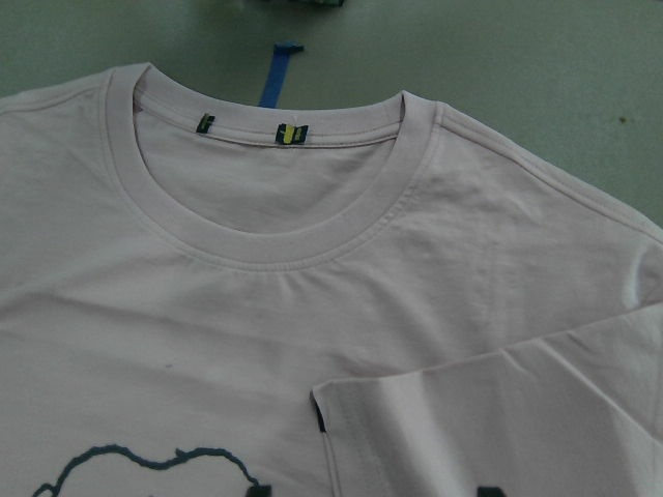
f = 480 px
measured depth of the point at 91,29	12.0 inches
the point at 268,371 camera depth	9.0 inches
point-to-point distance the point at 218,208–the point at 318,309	3.1 inches
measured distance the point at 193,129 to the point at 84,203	2.9 inches
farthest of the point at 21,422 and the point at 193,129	The point at 193,129
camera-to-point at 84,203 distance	10.5 inches
